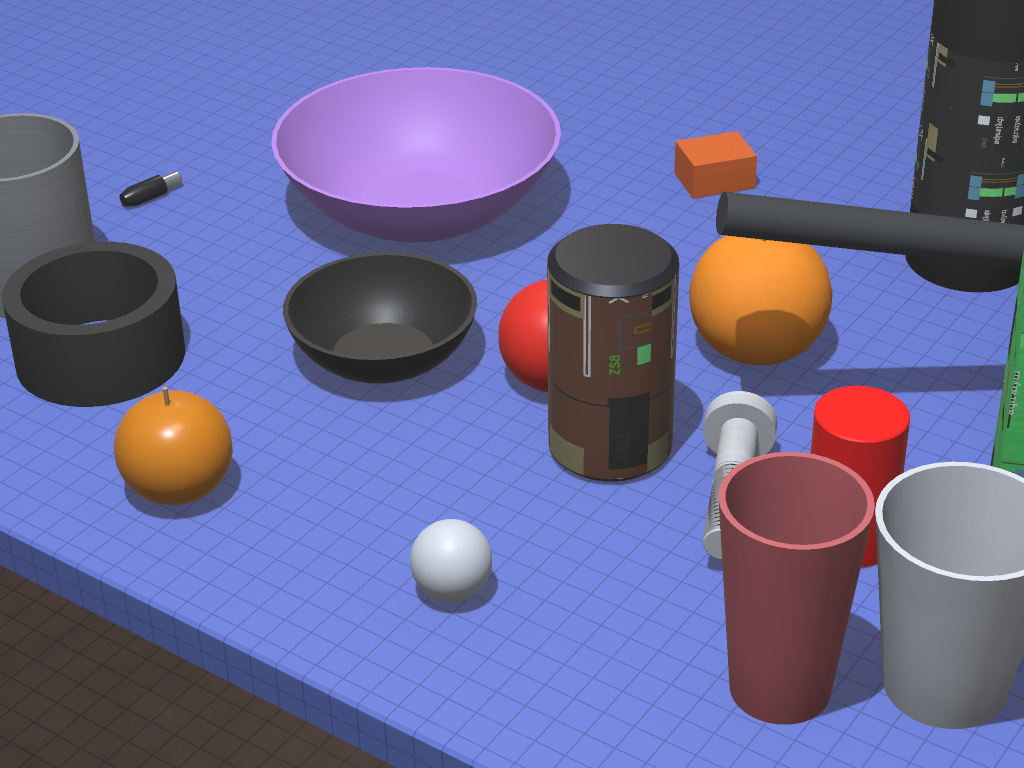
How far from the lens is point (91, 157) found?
134.8 centimetres

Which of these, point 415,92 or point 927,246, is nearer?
point 927,246

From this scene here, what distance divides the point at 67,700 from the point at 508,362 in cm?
85.5

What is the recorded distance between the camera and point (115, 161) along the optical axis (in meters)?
1.344

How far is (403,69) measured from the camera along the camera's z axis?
1.329 m

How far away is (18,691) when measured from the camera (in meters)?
1.817

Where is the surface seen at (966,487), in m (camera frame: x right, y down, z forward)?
(0.204, 0.047, 0.911)

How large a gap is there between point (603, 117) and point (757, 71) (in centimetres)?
12.9

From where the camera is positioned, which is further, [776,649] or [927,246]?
[927,246]

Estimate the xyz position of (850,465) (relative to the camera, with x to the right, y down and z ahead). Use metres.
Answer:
(0.161, 0.039, 0.964)

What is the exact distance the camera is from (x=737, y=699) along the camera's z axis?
3.026ft

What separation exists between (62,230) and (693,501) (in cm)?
40.5

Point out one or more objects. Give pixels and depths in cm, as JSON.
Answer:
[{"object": "bolt", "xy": [733, 443], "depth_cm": 103.7}]

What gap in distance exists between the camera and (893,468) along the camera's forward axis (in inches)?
38.16

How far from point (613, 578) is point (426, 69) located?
460 mm

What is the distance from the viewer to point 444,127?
133.0 centimetres

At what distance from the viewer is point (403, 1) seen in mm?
1537

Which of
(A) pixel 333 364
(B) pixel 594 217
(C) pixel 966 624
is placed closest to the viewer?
(C) pixel 966 624
